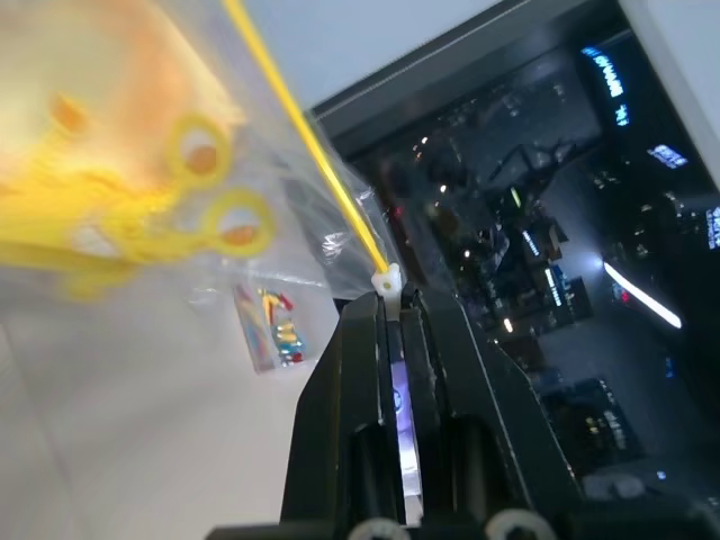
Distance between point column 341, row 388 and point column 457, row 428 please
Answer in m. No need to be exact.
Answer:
0.02 metres
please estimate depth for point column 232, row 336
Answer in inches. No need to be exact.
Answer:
13 inches
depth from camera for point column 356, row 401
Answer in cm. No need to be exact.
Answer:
6 centimetres
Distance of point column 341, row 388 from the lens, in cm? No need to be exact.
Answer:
7 centimetres
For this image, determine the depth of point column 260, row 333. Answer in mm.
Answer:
365 millimetres
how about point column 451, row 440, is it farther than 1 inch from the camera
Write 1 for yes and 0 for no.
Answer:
1
